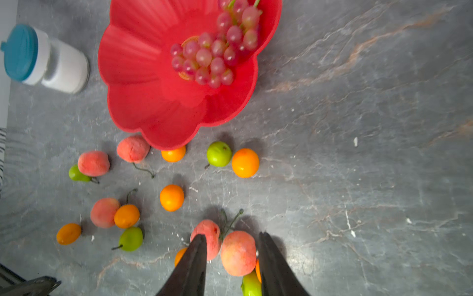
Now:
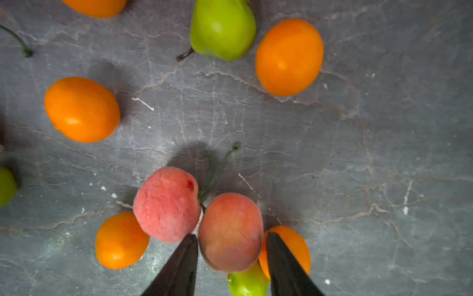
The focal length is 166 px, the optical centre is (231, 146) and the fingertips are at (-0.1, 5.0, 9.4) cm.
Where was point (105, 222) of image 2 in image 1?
[177, 254]
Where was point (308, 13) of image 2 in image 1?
[254, 138]
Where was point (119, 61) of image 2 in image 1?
[183, 173]
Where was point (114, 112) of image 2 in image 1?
[182, 196]
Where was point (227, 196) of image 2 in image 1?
[233, 232]
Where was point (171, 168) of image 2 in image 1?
[207, 220]
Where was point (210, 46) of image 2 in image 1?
[214, 164]
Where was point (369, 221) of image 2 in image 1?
[330, 244]
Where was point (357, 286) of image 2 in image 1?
out of view
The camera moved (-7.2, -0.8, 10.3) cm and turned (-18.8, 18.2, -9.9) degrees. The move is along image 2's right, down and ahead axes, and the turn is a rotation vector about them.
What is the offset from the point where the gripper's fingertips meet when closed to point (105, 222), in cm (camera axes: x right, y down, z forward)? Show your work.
Match in image 1: (177, 254)
Lens distortion: small, but non-square pixels can throw off triangulation
Depth by eye ≈ 10.8 cm
Right of the camera ≈ -8.2 cm
Down from the camera ≈ 4.6 cm
From the fingertips = (right, down, depth) - fingertips = (-8.2, 4.6, 10.8) - (-0.1, 5.0, 9.4) = (-8.1, -0.4, 1.4) cm
Would the fingertips close on that exact spot? no
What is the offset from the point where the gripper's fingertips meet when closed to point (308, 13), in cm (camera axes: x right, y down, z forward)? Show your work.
Match in image 1: (254, 138)
Lens distortion: small
Corrected for the turn = (254, 138) rotated by (18.8, -18.2, 9.9) degrees = (207, 80)
Disparity in x = 207 - 308 = -101 px
Pixels from centre = 207 - 231 = -24 px
Depth = (focal length · move right - pixels from centre · move ahead) / disparity = (166 · (-7.2) - (-24) · 10.3) / (-101) = (-1195.2 - (-247.2)) / (-101) = -948 / (-101) = 9.4 cm
Right of the camera ≈ 4.4 cm
Down from the camera ≈ -7.1 cm
From the fingertips = (right, down, depth) - fingertips = (4.4, -7.1, 9.4) - (-0.1, 5.0, 9.4) = (4.5, -12.1, 0.0) cm
Would the fingertips close on that exact spot? no
